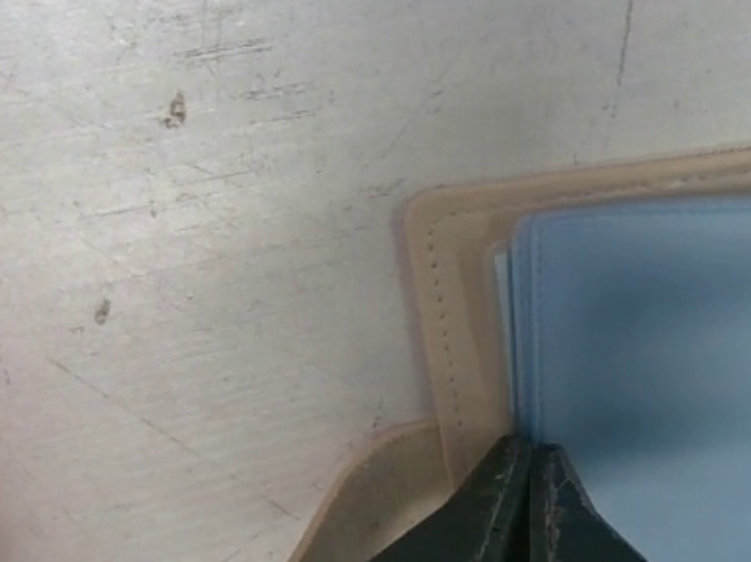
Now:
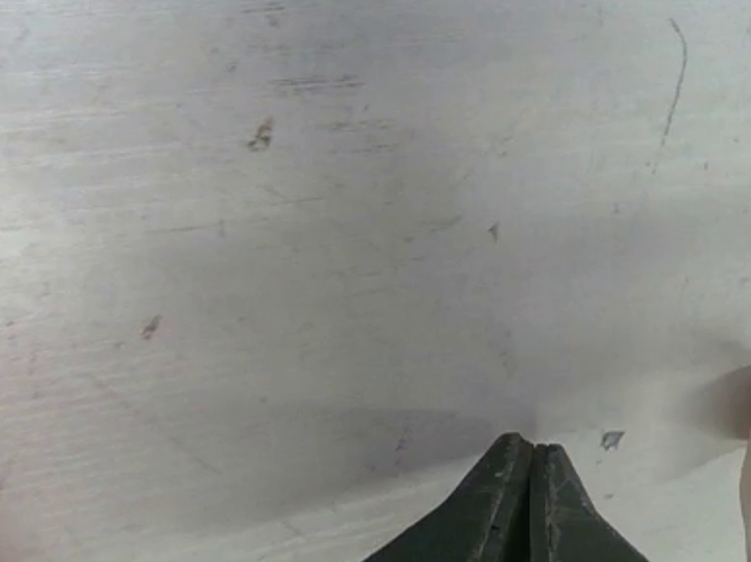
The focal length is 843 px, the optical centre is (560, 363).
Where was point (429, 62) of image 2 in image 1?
[338, 18]
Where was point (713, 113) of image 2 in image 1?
[676, 43]
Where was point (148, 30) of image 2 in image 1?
[43, 13]
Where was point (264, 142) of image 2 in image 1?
[179, 118]
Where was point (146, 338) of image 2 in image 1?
[100, 322]
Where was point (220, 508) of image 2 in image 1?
[203, 488]
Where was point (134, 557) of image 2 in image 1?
[130, 535]
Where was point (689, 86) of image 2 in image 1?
[642, 14]
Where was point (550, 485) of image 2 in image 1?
on the gripper
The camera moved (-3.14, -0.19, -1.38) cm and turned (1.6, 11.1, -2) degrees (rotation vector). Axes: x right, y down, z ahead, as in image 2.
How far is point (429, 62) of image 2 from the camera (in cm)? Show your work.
Same point in image 1: (338, 18)
Lens distortion: small
Corrected for the turn = (338, 18) rotated by (-1.6, -11.1, 2) degrees = (168, 11)
Shift in x = 168 - 429 = -261 px
Pixels from centre = 168 - 560 = -392 px
Depth = (focal length · move right - pixels from centre · move ahead) / shift = (843 · (-3.14) - (-392) · (-1.38)) / (-261) = (-2647.02 - 540.96) / (-261) = -3187.98 / (-261) = 12.2 cm
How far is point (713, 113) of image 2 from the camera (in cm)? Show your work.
Same point in image 1: (676, 43)
Lens distortion: small
Corrected for the turn = (676, 43) rotated by (-1.6, -11.1, 2) degrees = (522, 74)
Shift in x = 522 - 713 = -191 px
Pixels from centre = 522 - 560 = -38 px
Depth = (focal length · move right - pixels from centre · move ahead) / shift = (843 · (-3.14) - (-38) · (-1.38)) / (-191) = (-2647.02 - 52.44) / (-191) = -2699.46 / (-191) = 14.1 cm
